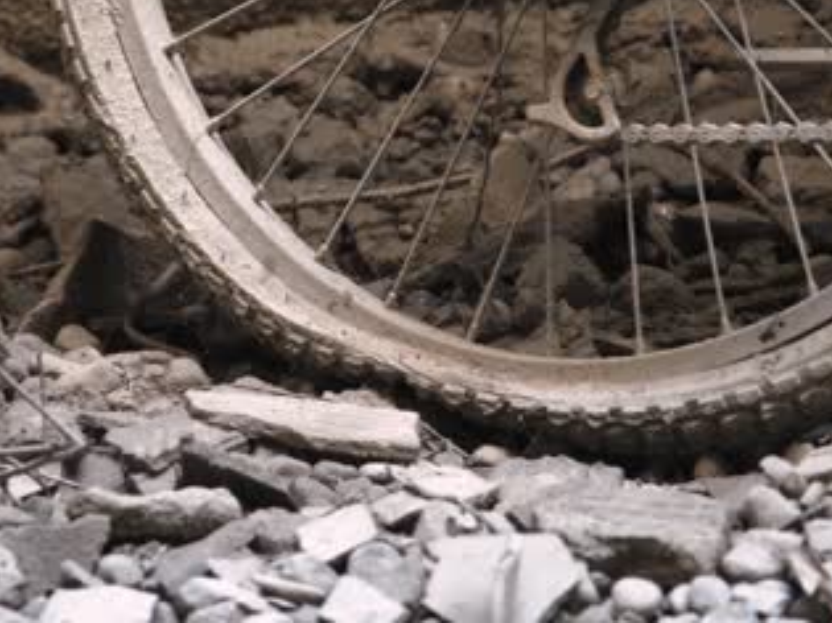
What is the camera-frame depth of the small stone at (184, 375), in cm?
256.4
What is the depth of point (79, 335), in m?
2.74
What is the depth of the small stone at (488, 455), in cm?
243.0
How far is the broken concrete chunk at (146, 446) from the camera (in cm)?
228.3
